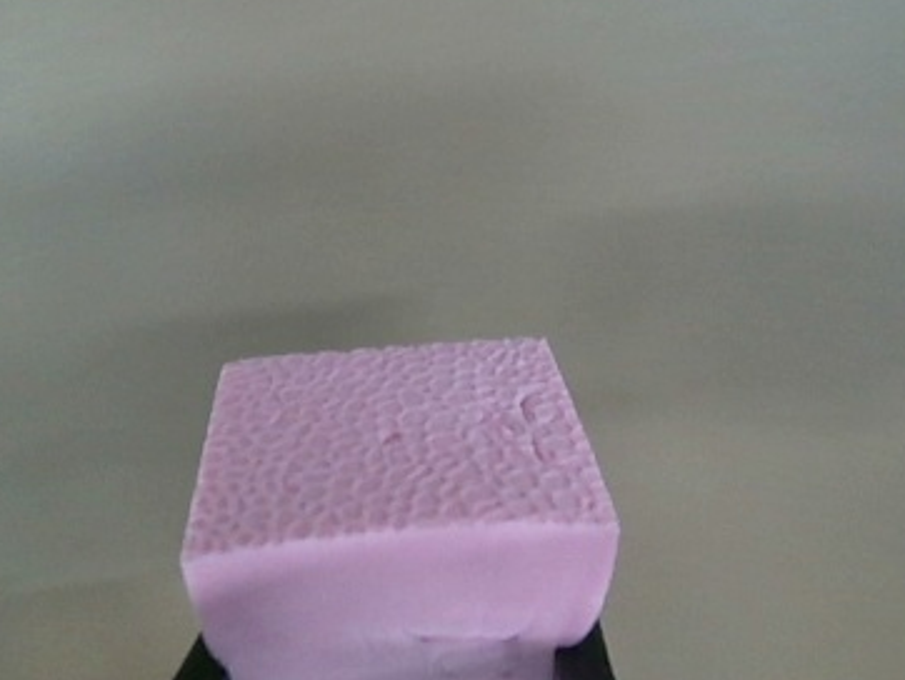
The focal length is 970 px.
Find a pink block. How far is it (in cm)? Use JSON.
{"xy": [403, 531], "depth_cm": 12.9}
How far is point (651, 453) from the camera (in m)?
0.296
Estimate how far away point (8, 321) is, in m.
0.298
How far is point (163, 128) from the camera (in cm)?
27.9
